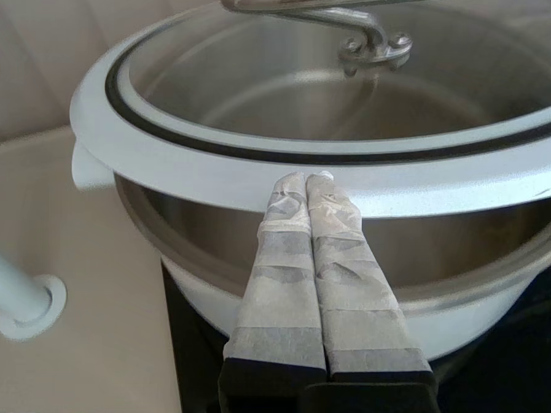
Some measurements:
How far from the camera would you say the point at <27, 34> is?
I'd say 0.405 m.

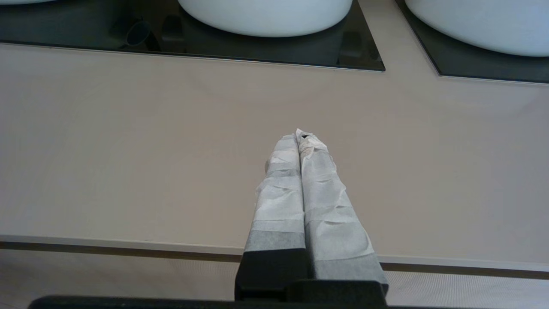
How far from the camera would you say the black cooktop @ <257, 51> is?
I'd say 0.399 m.

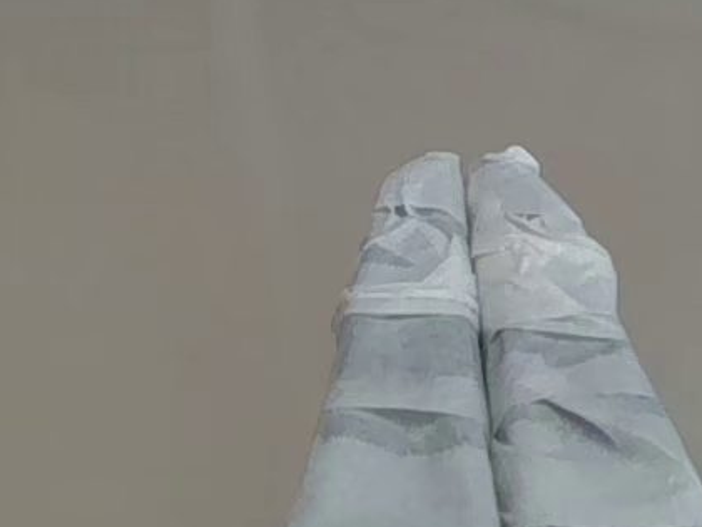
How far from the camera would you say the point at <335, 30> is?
I'd say 0.376 m.

